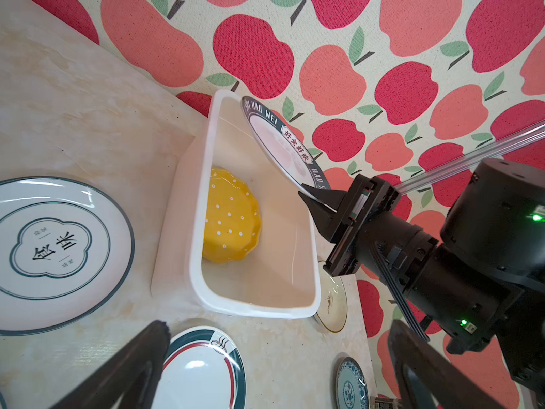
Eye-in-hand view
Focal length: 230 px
Straight-line range from the fingertips to the plate at pixel (44, 249): 0.35 meters.
